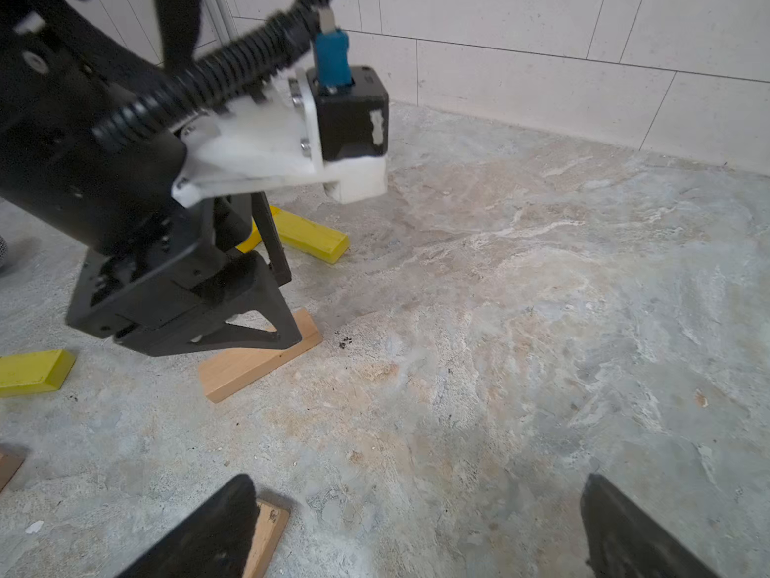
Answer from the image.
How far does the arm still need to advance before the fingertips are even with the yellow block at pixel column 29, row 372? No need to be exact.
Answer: about 0.14 m
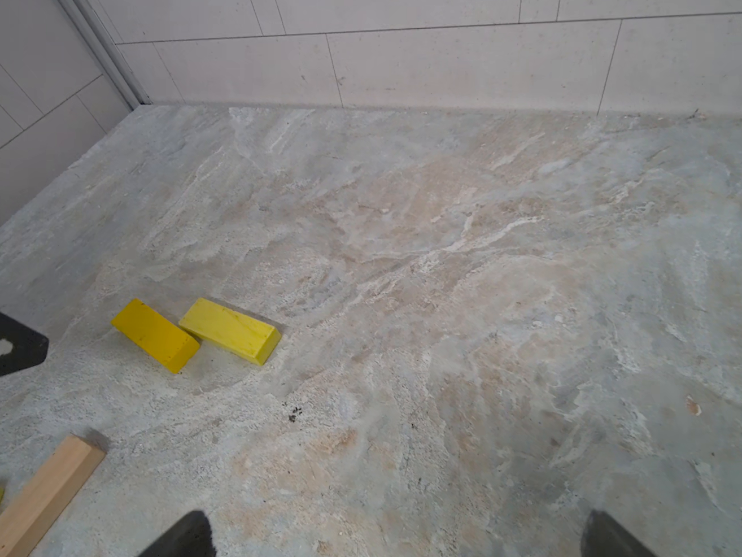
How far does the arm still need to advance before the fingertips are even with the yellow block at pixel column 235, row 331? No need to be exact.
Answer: about 0.21 m
